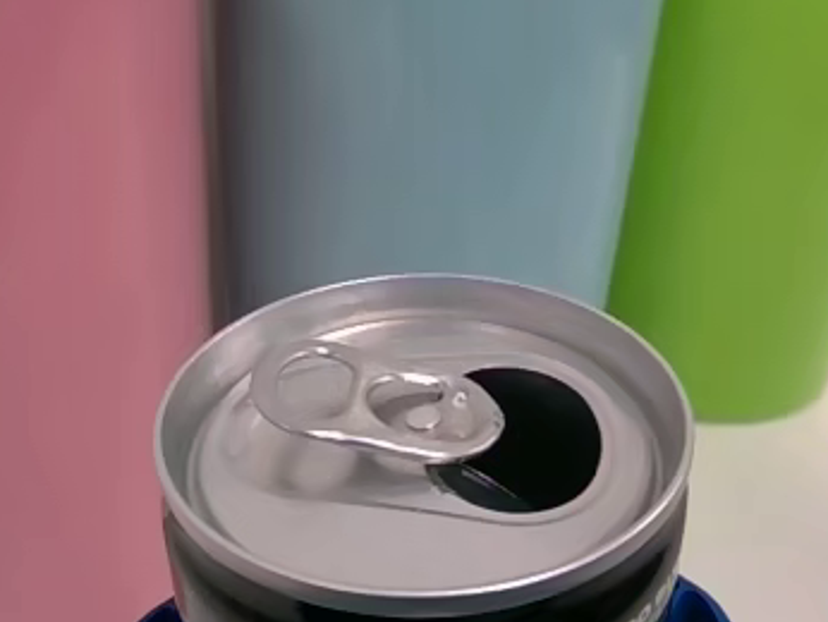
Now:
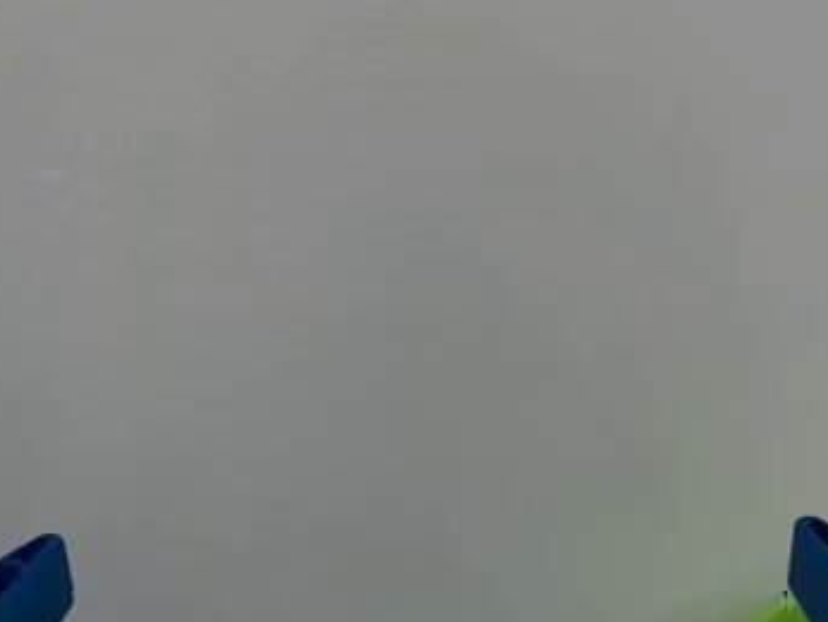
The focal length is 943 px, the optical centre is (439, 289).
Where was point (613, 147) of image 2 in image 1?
out of view
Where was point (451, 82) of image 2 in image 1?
out of view
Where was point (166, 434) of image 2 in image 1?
out of view
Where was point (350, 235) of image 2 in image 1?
out of view
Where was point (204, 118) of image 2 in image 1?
out of view
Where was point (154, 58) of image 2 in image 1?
out of view
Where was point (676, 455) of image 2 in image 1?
out of view
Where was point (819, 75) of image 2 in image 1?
out of view
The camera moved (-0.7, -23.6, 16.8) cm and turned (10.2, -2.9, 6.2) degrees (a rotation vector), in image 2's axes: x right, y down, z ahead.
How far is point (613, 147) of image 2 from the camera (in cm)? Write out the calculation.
In image 1: out of view, so can't triangulate
Depth ≈ 23.8 cm
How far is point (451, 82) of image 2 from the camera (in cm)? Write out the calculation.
In image 1: out of view, so can't triangulate
Depth ≈ 21.8 cm
